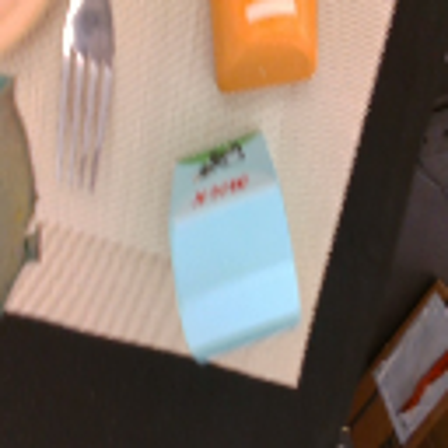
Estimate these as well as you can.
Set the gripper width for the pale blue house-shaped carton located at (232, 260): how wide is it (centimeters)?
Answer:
The physical width of the pale blue house-shaped carton located at (232, 260) comes out to 5.4 centimeters.
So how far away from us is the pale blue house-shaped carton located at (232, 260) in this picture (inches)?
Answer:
The distance from the camera to the pale blue house-shaped carton located at (232, 260) is 7.8 inches.
